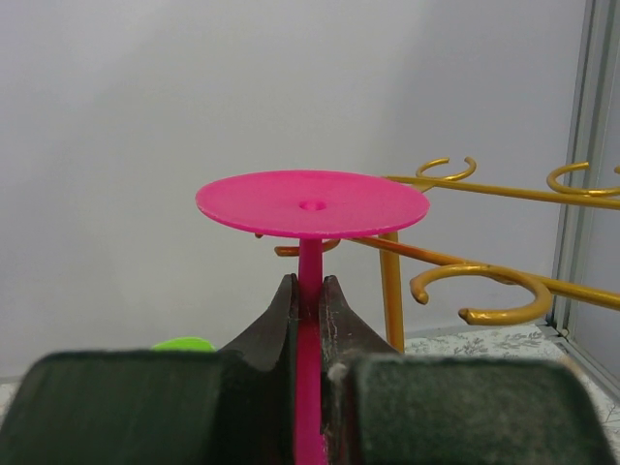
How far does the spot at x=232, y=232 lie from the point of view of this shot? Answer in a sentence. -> From the lens, the spot at x=232, y=232 is about 58.3cm away.
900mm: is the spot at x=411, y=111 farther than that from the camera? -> No
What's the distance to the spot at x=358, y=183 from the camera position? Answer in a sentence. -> The estimated depth of the spot at x=358, y=183 from the camera is 14.7cm.
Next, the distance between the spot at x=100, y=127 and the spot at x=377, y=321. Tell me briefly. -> Straight-line distance, the spot at x=100, y=127 to the spot at x=377, y=321: 51.9cm.
